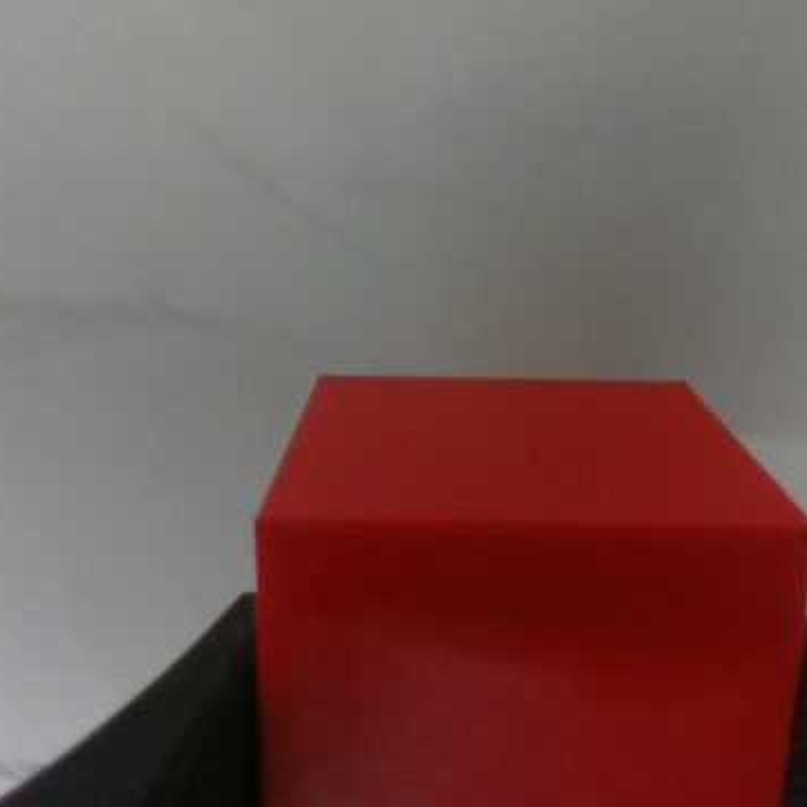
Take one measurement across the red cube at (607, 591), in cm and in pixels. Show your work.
True span ≈ 5.2 cm
Edge pixels: (258, 591), (805, 591)
Span in pixels = 805 − 258 = 547 px
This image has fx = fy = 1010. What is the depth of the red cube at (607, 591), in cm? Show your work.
Distance from the camera = focal length × true span / span in pixels = 1010 × 5.2 / 547 = 9.6 cm
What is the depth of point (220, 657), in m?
0.098
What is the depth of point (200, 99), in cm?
16.8
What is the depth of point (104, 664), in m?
0.196
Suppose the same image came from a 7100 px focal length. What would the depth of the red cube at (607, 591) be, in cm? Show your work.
Distance from the camera = focal length × true span / span in pixels = 7100 × 5.2 / 547 = 67.5 cm
